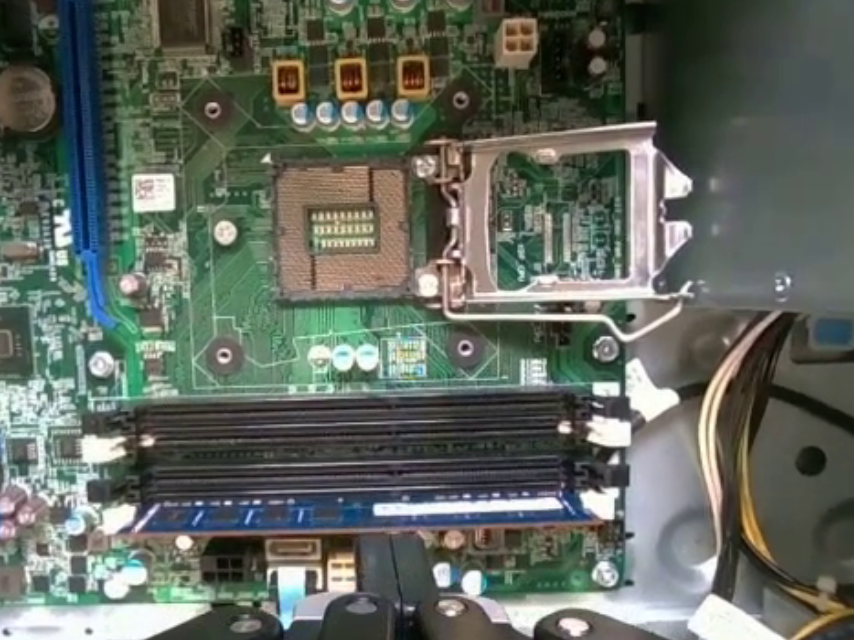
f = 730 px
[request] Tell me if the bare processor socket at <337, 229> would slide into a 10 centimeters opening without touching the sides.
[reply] yes
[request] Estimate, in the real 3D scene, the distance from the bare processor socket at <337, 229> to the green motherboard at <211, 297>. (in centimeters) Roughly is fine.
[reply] around 4 centimeters
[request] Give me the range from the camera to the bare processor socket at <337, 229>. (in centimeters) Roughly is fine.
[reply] around 22 centimeters
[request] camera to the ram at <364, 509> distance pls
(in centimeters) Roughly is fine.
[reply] around 21 centimeters
